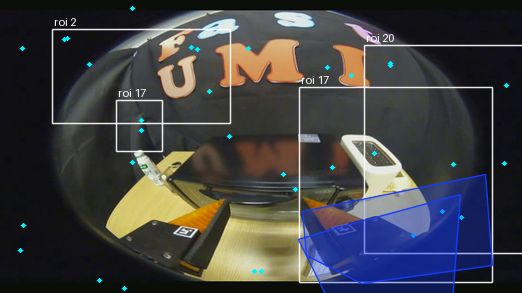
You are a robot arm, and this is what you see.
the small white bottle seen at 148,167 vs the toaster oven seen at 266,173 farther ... small white bottle
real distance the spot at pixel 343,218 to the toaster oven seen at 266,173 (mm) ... 162
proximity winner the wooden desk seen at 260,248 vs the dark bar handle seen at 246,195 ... dark bar handle
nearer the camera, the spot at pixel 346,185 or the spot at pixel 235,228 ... spot at pixel 346,185
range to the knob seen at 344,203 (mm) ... 188
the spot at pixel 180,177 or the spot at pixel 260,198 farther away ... spot at pixel 180,177
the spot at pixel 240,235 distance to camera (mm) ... 278
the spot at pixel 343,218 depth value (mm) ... 88
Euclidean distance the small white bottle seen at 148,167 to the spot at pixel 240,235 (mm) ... 445
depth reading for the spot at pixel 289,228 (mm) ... 277
